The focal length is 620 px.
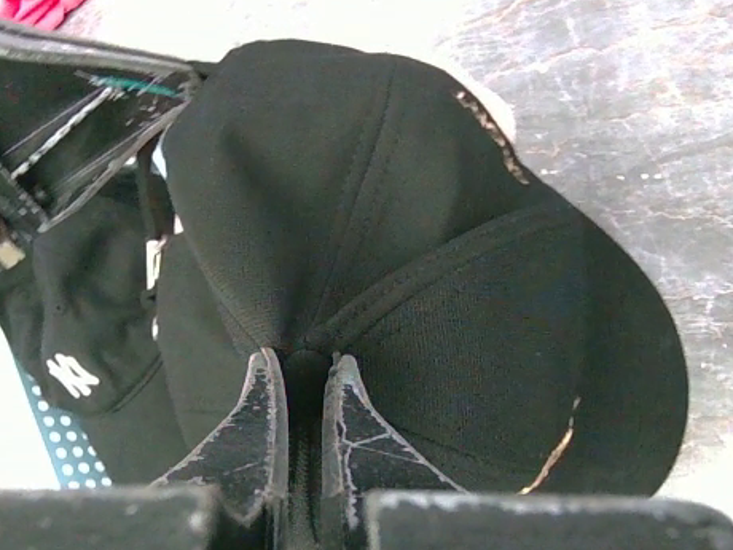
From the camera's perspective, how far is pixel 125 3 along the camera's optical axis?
2.113ft

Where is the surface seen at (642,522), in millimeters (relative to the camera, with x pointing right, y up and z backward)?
(15, -13, -34)

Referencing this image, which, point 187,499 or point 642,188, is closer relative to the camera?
point 187,499

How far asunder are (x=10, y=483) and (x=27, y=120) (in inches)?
19.74

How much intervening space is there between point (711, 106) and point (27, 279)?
48.4 centimetres

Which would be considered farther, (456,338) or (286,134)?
(286,134)

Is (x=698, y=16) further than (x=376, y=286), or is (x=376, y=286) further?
(x=698, y=16)

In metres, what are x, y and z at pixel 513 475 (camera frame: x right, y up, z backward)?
(0.042, -0.057, -0.177)

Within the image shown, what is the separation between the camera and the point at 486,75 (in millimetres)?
462

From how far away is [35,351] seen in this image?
0.446 metres

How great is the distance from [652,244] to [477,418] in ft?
0.884

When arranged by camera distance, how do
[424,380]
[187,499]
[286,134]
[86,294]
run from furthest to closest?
[86,294] → [286,134] → [424,380] → [187,499]

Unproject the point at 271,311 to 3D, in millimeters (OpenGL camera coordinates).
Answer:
(-25, -10, -160)

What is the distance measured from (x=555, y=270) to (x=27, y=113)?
18.0 centimetres

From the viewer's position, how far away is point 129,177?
46.0 cm

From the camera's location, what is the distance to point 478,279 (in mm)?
179

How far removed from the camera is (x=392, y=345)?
6.47 inches

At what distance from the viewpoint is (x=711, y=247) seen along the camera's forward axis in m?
0.380

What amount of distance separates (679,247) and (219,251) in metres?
0.313

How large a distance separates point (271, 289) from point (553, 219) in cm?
9.4

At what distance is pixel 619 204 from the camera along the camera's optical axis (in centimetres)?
40.6

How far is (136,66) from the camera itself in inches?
8.60

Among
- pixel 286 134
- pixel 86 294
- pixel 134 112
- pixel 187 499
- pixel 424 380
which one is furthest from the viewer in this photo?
pixel 86 294
